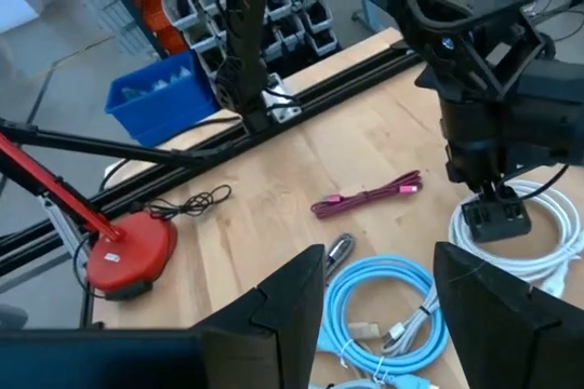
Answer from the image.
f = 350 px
The forward offset of the coil at (543, 247) from the gripper's fingertips along the gripper's axis is 26.8 centimeters.
Relative to the gripper, the coil at (543, 247) is on the right.
